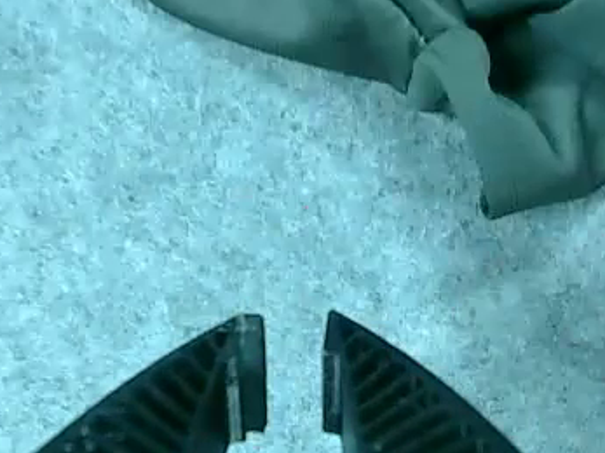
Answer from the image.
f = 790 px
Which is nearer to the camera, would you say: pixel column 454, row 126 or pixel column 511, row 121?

Pixel column 511, row 121.

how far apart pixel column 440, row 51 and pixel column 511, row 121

~2.1 centimetres.

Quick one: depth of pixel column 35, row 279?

~21.3 centimetres.

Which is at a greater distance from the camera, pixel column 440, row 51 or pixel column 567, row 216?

Pixel column 567, row 216.

